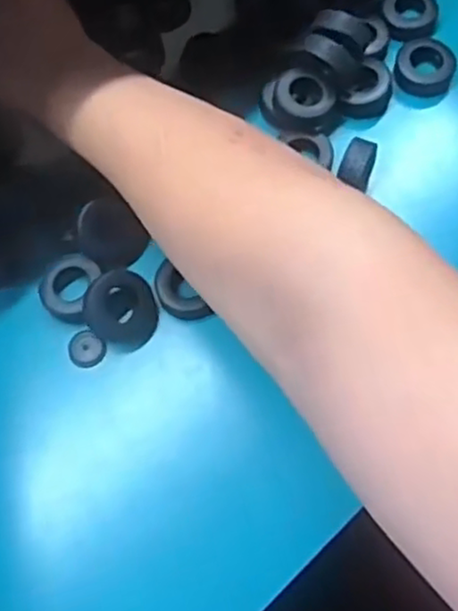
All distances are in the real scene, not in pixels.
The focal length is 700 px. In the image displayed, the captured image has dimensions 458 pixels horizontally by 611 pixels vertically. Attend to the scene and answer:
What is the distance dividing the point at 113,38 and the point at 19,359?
218mm

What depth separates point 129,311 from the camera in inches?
15.51

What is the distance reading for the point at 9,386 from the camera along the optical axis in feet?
1.431

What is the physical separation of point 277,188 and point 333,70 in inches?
6.73

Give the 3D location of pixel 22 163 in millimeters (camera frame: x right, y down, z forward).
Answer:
(-129, -89, 424)

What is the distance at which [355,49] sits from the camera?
412mm

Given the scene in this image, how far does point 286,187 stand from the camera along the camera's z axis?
10.60 inches

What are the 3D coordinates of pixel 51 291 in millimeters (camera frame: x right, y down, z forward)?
(-102, -10, 399)

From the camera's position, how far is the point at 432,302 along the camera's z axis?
9.55 inches

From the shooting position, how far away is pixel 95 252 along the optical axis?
393mm

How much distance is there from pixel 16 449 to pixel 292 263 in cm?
24.8

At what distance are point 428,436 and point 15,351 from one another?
0.289m

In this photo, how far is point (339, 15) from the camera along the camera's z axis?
40.7 cm

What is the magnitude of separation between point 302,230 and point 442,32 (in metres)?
0.396

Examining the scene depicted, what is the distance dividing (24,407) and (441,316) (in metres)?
0.284

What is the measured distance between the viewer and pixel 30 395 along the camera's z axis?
438 mm

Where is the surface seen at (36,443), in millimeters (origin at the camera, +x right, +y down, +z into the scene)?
(-117, 80, 434)

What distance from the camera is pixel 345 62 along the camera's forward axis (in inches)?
16.01
